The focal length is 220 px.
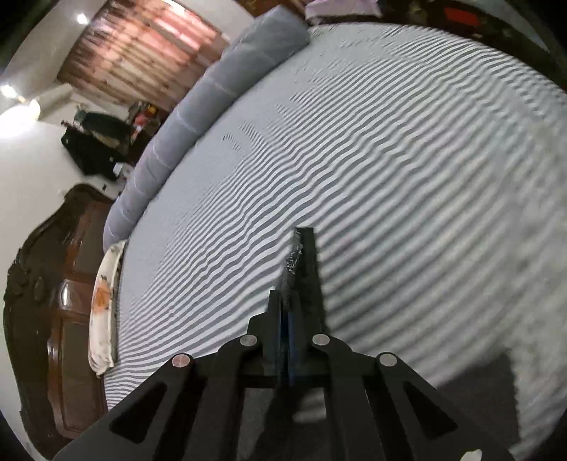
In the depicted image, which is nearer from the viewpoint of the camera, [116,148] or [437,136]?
[437,136]

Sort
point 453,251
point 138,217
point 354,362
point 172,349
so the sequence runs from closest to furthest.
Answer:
point 354,362 < point 453,251 < point 172,349 < point 138,217

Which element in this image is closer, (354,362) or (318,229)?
(354,362)

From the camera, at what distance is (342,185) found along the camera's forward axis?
0.257m

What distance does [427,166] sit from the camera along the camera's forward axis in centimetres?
19.2

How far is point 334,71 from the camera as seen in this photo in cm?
37.9

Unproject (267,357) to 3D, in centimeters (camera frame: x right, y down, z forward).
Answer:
(-0.5, 4.4, 7.3)

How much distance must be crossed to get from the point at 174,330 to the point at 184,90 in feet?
10.929

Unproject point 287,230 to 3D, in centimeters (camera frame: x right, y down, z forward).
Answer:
(0.9, -1.2, 28.4)

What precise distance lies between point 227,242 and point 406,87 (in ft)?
1.308

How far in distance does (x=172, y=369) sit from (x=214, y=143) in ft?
2.219

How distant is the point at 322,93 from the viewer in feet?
1.207

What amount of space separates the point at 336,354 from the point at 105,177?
250.9 centimetres

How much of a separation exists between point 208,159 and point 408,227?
1.850ft

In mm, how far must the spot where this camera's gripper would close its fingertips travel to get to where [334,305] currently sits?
100

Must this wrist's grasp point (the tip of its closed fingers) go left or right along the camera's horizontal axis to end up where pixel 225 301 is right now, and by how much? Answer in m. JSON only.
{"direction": "left", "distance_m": 0.085}

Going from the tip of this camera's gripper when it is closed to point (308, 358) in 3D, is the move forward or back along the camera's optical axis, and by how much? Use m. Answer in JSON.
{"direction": "back", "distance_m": 0.057}

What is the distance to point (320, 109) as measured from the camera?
35.1cm

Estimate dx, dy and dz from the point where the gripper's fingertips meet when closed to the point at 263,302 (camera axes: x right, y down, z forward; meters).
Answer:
(-0.023, 0.041, 0.135)

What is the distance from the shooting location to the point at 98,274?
31.58 inches

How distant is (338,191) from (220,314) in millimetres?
240

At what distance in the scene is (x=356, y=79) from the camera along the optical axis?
0.324m

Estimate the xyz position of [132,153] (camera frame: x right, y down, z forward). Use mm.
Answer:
(-1665, -968, 1881)

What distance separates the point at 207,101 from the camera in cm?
67.0

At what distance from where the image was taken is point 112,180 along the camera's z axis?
1723 millimetres

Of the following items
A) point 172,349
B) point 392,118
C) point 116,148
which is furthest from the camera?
point 116,148

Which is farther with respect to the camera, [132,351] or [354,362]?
[132,351]
